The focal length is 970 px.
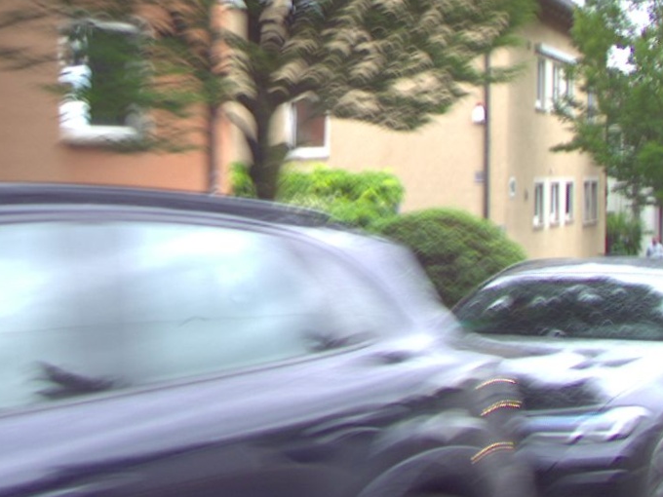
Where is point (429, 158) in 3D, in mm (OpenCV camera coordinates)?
(2038, -1929, 22505)

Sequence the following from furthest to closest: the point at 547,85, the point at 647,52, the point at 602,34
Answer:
the point at 547,85, the point at 602,34, the point at 647,52

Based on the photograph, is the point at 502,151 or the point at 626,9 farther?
the point at 502,151

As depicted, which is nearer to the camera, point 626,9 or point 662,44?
point 626,9

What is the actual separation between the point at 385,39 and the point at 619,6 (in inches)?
485

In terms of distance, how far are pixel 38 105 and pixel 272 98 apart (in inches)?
143

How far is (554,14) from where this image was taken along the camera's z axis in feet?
81.6

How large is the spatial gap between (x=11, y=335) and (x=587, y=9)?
18700 millimetres

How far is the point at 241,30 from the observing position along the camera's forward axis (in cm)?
686

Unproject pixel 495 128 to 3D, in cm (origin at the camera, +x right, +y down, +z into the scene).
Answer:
(331, -246, 2186)

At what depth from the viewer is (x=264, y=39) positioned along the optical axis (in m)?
7.86

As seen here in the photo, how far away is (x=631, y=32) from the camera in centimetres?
2032

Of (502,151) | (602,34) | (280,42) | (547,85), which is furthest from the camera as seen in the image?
(547,85)

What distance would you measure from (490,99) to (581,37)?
261 cm

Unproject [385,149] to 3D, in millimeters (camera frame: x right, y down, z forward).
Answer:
(1112, -2165, 22906)

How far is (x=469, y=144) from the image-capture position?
2212 centimetres

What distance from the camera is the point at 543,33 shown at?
24.0 m

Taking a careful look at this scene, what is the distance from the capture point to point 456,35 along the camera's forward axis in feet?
26.9

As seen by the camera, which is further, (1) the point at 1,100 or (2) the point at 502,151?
(2) the point at 502,151

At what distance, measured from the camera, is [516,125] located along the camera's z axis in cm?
2202

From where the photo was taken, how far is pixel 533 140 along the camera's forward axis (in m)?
23.4

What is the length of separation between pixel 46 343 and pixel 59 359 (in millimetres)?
164

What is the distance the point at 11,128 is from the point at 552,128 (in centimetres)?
1742
